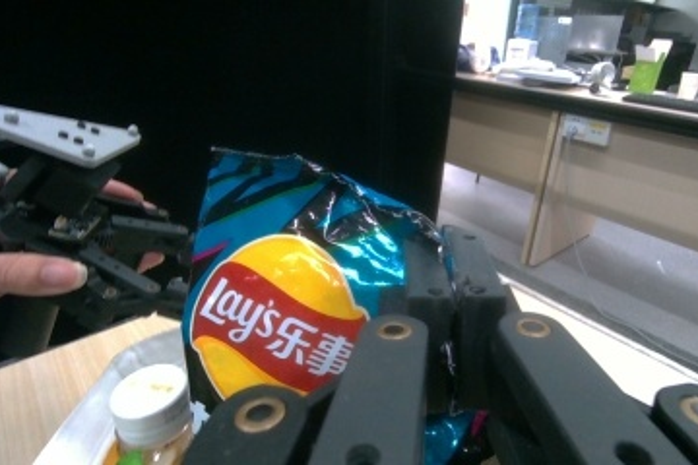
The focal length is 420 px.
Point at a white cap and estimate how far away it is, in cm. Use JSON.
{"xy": [152, 411], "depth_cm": 17.0}
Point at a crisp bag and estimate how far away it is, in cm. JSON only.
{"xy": [272, 330], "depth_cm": 10.9}
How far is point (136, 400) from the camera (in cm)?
17.3
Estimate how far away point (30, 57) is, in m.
0.889
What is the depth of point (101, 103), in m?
1.005
